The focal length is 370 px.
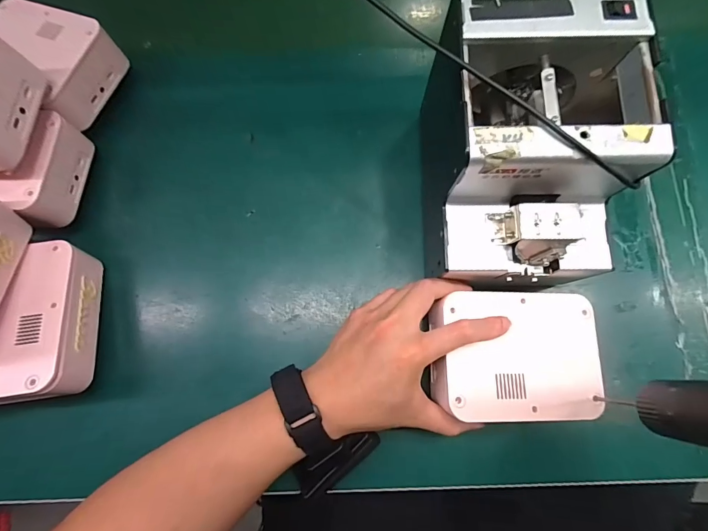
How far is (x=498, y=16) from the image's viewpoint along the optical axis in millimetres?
242

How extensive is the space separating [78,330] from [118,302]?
5.5 centimetres

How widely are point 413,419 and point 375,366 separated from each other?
5.4 centimetres

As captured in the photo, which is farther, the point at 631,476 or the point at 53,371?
the point at 631,476

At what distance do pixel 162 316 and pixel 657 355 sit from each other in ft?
1.507

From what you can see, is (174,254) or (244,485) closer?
(244,485)

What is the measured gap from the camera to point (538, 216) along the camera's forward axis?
26.1 centimetres

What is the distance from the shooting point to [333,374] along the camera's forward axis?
0.284 m

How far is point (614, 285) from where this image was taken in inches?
13.86

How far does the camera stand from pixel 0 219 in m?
0.291

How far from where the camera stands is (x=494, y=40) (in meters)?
0.245

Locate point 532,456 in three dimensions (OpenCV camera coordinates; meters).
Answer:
(0.157, 0.168, 0.325)

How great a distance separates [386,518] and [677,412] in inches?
11.73

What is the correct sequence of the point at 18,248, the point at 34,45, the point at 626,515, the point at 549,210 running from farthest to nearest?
the point at 626,515
the point at 34,45
the point at 18,248
the point at 549,210

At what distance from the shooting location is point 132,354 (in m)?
0.357

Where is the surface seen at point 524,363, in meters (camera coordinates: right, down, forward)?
(0.133, 0.077, 0.290)

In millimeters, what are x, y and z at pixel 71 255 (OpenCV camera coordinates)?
(-242, -9, 317)

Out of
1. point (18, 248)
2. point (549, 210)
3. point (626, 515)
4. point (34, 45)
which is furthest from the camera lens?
point (626, 515)

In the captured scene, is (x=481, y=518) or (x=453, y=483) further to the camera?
(x=481, y=518)

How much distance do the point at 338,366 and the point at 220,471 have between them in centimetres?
11.1

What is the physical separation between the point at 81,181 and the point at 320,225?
0.232m

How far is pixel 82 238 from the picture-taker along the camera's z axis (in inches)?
14.03

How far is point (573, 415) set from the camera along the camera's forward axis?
0.932ft
